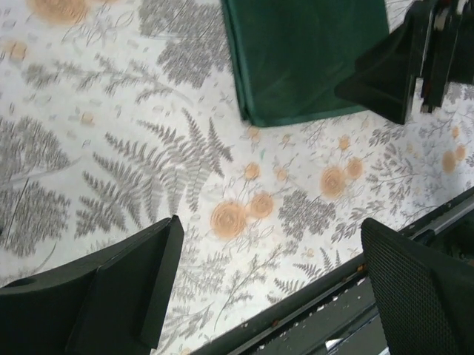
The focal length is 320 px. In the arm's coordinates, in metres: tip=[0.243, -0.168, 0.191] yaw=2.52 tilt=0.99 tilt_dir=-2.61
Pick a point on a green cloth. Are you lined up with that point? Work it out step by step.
Green cloth: pixel (299, 40)
Spot straight below the gripper: (172, 200)
Gap right in the picture ≈ 0.142 m
Gap up in the picture ≈ 0.183 m
Picture right, in the arm's axes = (cos(yaw), sin(yaw)) = (cos(2.52), sin(2.52)) = (-0.813, 0.582)
Picture up, in the arm's axes = (-sin(yaw), cos(yaw)) = (-0.582, -0.813)
Move = gap right × picture right + gap up × picture up = 0.142 × (-0.813, 0.582) + 0.183 × (-0.582, -0.813) = (-0.222, -0.066) m
New position = tip + move = (0.243, -0.168) + (-0.222, -0.066) = (0.021, -0.234) m
Length of the move = √((-0.222)² + (-0.066)²) = 0.232 m
Lined up (within 0.02 m)? 0.232 ≥ 0.02, so no
